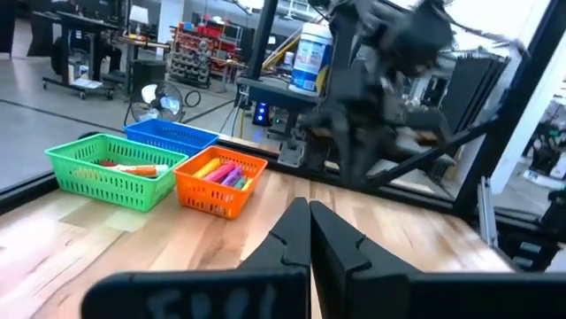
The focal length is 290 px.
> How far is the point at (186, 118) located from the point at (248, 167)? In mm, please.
They're about 3122 mm apart.
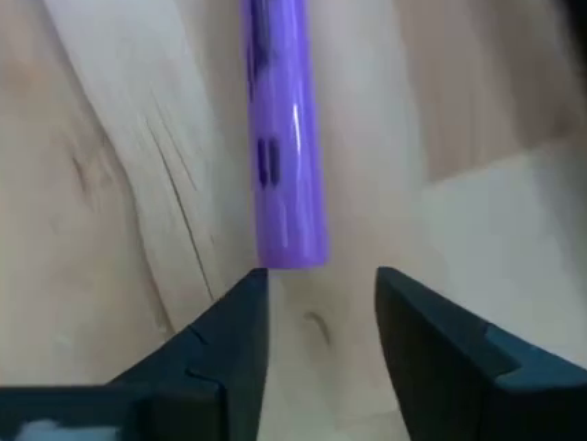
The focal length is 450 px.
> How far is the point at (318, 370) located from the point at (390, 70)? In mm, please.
They're about 83 mm apart.
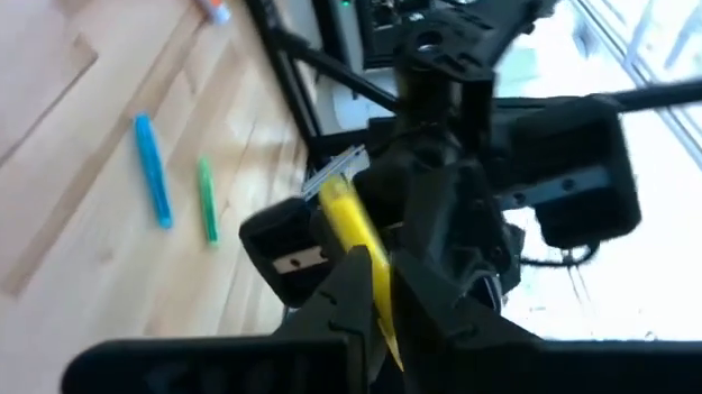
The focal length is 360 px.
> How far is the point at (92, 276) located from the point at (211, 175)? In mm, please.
They're about 153 mm apart.
